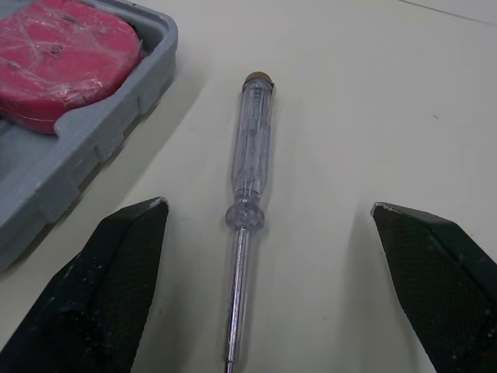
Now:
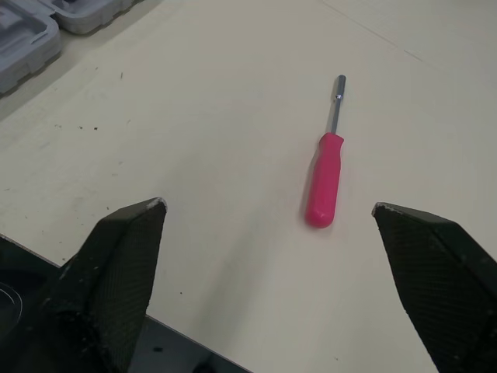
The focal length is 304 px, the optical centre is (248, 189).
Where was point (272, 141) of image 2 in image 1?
out of view
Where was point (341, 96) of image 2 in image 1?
out of view
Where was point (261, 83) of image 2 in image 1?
hidden
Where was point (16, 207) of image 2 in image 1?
out of view
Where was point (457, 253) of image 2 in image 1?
on the gripper
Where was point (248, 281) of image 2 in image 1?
out of view
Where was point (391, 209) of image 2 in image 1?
on the gripper
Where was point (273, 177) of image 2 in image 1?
out of view
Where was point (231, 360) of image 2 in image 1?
out of view
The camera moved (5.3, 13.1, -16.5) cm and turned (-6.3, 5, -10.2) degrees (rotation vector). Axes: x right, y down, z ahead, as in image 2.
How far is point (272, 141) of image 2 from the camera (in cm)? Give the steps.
Match in image 1: out of view, so can't triangulate
Estimated depth ≈ 25.7 cm
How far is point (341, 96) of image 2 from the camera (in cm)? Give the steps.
Match in image 1: out of view, so can't triangulate
Estimated depth ≈ 29.1 cm
